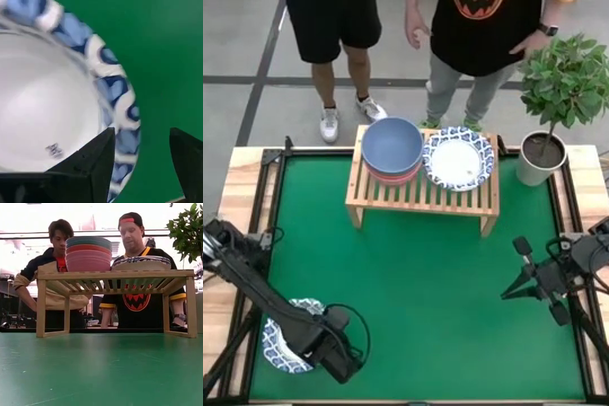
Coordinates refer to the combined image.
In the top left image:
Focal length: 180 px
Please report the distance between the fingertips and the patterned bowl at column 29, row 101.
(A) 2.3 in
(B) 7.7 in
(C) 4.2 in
(C)
